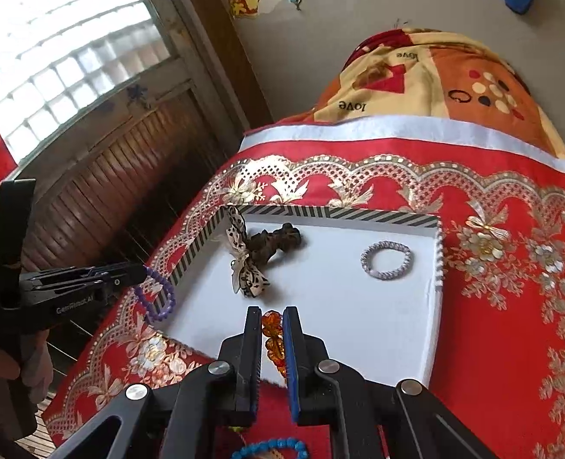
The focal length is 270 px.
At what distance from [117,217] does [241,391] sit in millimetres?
576

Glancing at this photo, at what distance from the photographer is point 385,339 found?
0.237m

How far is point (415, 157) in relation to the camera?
0.366 m

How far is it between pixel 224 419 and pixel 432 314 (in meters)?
0.242

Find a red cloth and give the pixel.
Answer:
(523, 330)

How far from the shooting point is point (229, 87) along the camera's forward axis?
0.720m

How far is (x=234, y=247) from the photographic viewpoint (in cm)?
37.3

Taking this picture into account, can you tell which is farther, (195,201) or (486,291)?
(195,201)

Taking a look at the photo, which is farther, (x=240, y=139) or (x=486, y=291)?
(x=240, y=139)

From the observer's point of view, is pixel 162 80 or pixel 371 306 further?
pixel 162 80

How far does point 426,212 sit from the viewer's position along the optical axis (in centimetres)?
33.9

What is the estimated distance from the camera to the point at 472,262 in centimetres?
26.1

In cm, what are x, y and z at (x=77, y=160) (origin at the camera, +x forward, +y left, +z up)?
(40.4, 40.3, 14.7)

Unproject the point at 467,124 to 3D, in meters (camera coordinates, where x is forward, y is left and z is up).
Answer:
(0.333, -0.304, 0.177)

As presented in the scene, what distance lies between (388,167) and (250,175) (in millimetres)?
260

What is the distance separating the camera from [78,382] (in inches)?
11.32

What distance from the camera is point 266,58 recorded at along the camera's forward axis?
0.713 meters

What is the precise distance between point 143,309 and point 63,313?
0.270m
